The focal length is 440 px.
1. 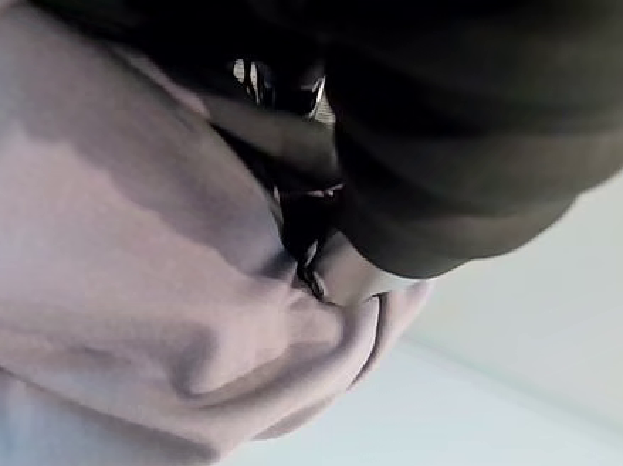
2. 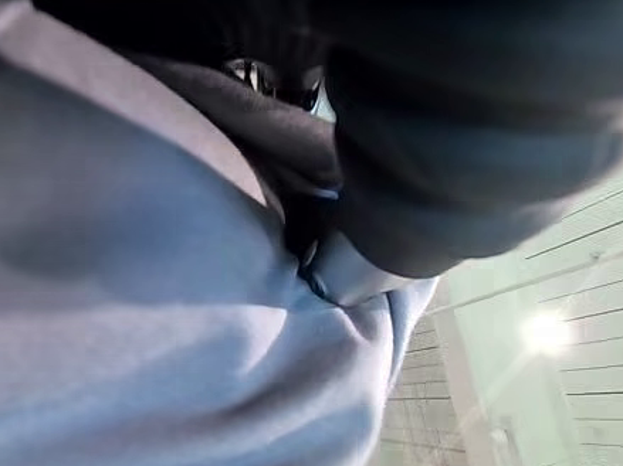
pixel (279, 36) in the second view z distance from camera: 3.0 in
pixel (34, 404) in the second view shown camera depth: 2.2 in
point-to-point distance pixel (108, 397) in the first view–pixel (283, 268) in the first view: 1.7 in
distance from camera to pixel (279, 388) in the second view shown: 3.1 in
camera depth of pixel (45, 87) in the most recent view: 3.1 in
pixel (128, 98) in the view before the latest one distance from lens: 3.1 in
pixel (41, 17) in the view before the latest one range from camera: 2.9 in
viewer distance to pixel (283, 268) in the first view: 3.8 in
